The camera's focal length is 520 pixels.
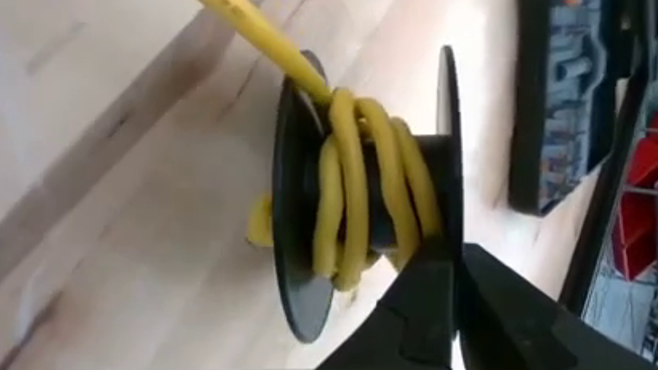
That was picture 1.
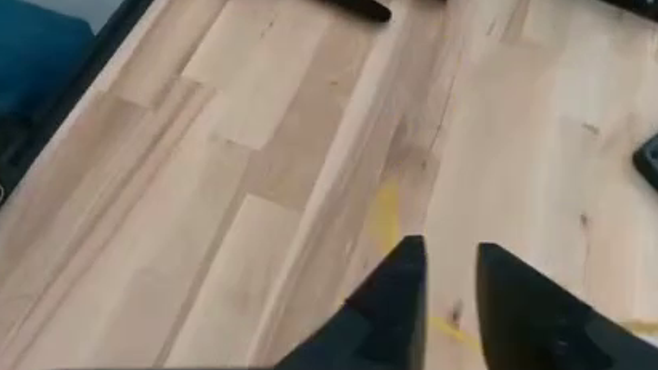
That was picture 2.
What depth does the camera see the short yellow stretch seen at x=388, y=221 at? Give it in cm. 39.0
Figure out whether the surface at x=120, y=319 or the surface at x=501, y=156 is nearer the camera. surface at x=120, y=319
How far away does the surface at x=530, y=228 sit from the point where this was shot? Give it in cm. 39.7
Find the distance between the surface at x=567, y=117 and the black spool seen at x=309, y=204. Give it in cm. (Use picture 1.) 21.4
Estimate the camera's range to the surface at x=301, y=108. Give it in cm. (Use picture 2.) 42.4
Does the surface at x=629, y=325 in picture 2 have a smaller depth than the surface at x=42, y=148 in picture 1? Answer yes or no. no
